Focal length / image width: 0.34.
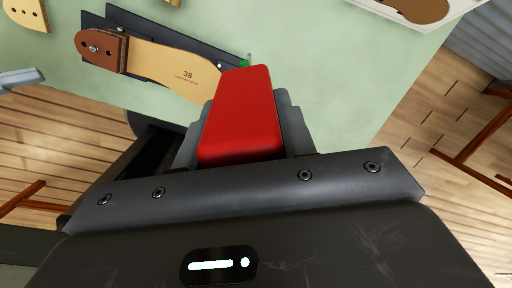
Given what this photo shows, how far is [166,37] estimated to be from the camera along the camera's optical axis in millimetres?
383

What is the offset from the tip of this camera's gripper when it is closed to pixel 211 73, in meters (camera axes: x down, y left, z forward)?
(-0.098, 0.075, 0.194)

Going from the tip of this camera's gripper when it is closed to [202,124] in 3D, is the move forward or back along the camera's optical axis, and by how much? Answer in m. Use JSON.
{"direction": "back", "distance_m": 0.031}

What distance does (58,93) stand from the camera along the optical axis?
3.879 feet

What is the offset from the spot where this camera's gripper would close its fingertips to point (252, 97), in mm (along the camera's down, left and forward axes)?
(3, -5, -36)

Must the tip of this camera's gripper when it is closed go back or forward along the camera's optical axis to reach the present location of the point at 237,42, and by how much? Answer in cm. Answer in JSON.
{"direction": "forward", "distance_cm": 26.1}

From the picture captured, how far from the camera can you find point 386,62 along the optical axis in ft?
1.518

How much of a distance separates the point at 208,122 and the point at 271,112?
0.034 m

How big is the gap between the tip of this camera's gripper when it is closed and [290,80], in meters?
0.348

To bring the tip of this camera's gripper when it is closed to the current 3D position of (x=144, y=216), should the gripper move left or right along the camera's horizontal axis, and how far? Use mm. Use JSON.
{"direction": "left", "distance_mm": 28}

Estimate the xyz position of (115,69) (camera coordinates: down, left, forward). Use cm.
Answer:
(-11.8, 22.2, 29.6)

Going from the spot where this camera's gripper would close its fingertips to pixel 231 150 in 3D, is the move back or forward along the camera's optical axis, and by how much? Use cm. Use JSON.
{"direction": "back", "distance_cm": 6.6}

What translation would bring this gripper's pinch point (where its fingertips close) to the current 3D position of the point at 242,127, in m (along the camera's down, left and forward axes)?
(0.023, 0.000, -0.058)

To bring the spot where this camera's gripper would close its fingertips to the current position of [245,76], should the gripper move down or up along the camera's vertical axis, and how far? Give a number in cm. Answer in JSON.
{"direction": "up", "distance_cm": 2.0}

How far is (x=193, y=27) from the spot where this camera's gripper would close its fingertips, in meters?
0.342

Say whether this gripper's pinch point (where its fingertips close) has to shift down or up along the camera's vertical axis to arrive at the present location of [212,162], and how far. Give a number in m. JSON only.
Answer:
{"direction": "down", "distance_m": 0.040}

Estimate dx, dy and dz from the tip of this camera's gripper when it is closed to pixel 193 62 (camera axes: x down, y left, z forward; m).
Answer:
(-0.114, 0.104, 0.183)

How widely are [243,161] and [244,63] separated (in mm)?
113

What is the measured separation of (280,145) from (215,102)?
5.6cm

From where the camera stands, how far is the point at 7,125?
4.080ft
